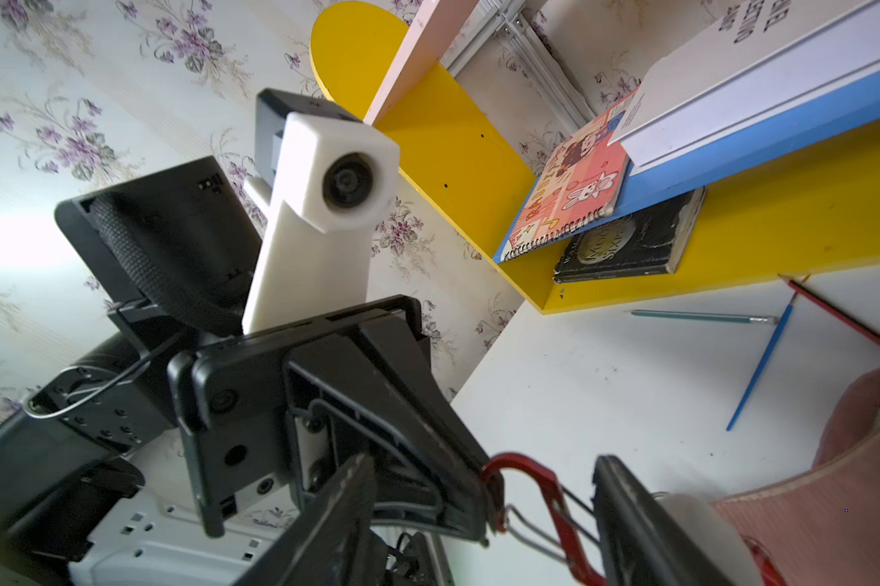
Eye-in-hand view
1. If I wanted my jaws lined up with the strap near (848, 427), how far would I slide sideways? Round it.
0.25 m to the right
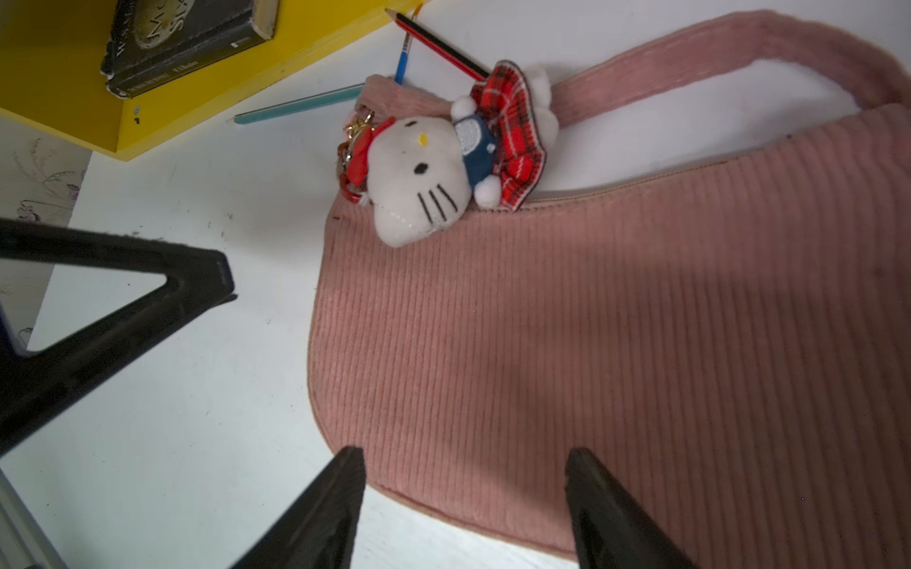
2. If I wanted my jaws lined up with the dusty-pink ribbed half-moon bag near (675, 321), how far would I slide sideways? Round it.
0.08 m to the right
